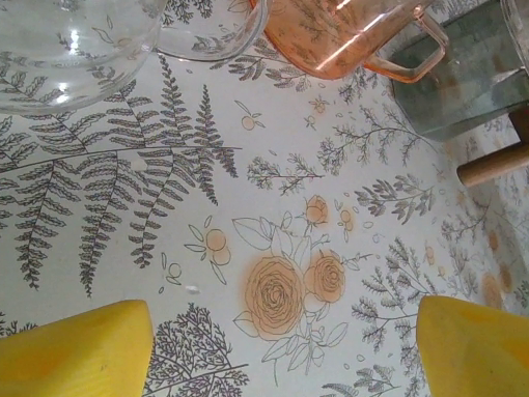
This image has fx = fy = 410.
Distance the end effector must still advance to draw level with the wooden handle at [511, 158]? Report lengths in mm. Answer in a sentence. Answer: Along the tool axis, the wooden handle at [511, 158] sits beyond the tool tip by 209 millimetres.
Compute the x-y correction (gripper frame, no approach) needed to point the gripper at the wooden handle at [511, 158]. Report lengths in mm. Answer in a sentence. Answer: The sideways and vertical offset from the gripper's axis to the wooden handle at [511, 158] is 176 millimetres to the right and 54 millimetres down.
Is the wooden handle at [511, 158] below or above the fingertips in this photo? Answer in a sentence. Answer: The wooden handle at [511, 158] appears above the fingertips in the photo.
